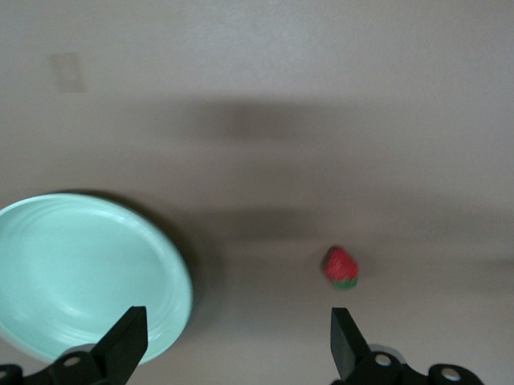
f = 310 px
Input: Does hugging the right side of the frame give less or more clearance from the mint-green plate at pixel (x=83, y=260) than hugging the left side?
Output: more
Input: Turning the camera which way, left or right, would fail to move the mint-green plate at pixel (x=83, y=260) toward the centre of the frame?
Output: right
